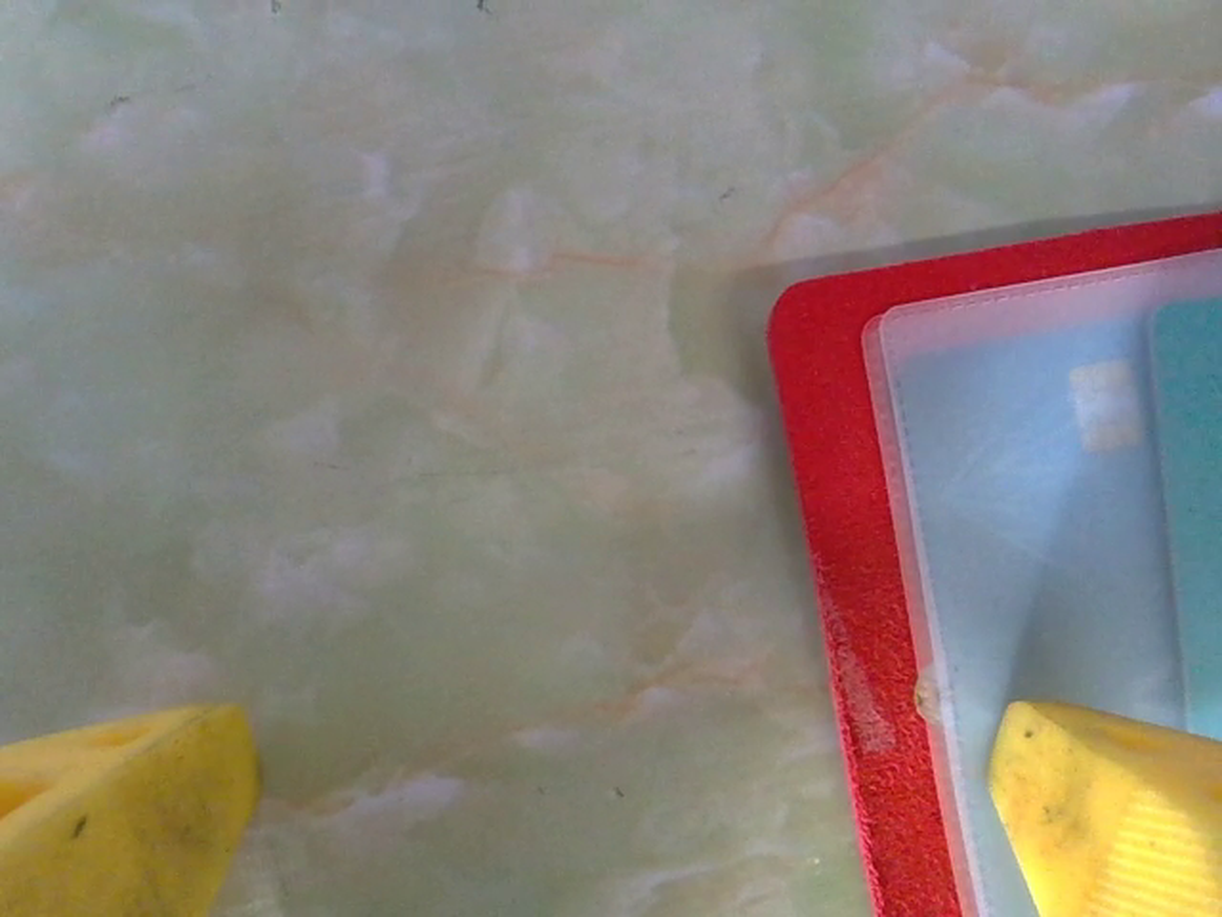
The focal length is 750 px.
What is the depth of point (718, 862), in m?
0.10
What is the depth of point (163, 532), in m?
0.10
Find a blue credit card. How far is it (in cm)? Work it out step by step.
Pixel: (1186, 335)
Edge pixels: (1186, 302), (1186, 717)
Apparent size = 717 - 302 = 415 px
Physical size ≈ 5.4 cm
Distance from the camera = focal length · physical size / apparent size = 750 · 5.4 / 415 = 9.8 cm
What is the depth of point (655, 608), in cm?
9.8
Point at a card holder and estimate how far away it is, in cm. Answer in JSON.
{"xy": [1016, 419], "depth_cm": 9.8}
